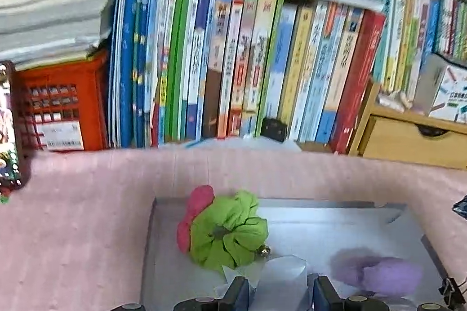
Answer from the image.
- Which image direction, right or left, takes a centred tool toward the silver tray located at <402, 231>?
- Right
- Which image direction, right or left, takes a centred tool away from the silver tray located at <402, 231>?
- Left
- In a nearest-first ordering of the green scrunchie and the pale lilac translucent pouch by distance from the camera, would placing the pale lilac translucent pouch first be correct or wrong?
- Correct
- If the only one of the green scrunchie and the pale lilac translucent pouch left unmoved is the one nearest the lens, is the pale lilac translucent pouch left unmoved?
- Yes
